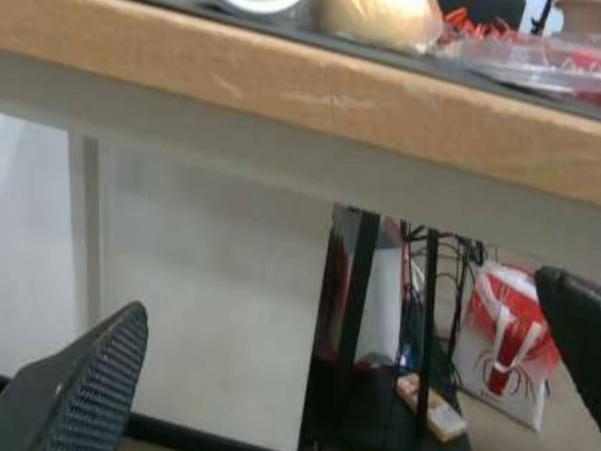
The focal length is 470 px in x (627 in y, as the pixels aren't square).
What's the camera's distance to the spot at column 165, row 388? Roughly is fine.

103 centimetres, roughly.

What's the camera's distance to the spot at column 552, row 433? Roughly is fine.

141 centimetres, roughly.

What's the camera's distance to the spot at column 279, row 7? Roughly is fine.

26 centimetres, roughly.

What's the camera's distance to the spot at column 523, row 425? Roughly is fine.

141 centimetres, roughly.

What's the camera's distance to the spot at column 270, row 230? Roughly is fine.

92 centimetres, roughly.

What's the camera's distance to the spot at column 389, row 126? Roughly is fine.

19 centimetres, roughly.

